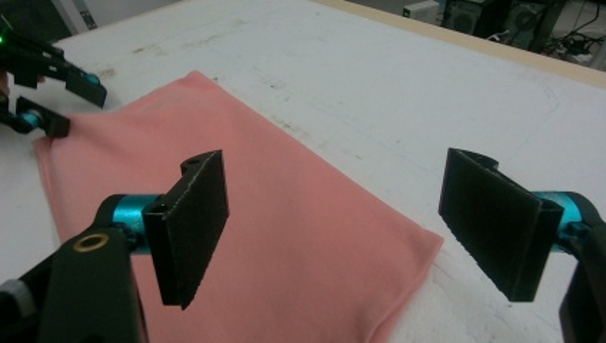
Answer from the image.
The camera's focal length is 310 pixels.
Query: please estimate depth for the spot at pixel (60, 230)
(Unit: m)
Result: Around 0.228m.
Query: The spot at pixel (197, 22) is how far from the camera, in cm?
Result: 51.4cm.
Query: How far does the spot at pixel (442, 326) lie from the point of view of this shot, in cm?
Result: Roughly 16.4cm from the viewpoint.
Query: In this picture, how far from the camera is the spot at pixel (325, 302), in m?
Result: The depth is 0.177m.
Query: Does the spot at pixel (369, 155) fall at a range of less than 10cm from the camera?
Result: no
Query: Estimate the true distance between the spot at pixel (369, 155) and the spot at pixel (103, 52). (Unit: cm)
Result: Just about 44.1cm.
